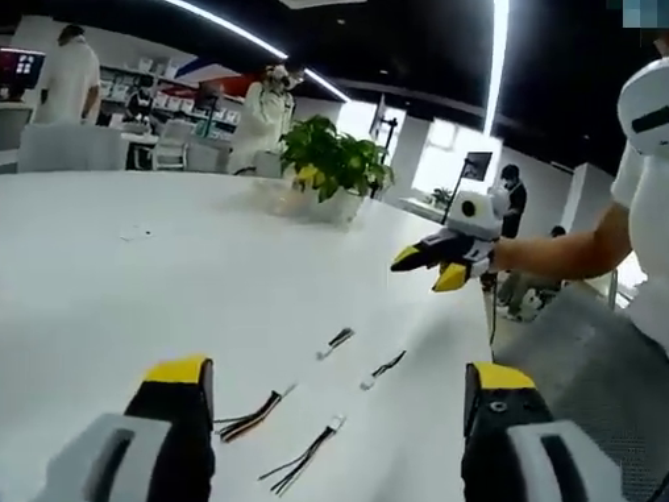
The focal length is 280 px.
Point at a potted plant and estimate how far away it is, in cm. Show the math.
Pixel: (339, 167)
Endpoints: (297, 189), (371, 141)
Size in the image = sqrt((371 - 297)^2 + (189 - 141)^2) = 88 px
Real size ≈ 27.7 cm
Distance from the camera = focal length * real size / size in the image = 280 * 27.7 / 88 = 88.1 cm
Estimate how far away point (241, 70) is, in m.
5.099
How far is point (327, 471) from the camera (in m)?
0.148
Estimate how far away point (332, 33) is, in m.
3.176
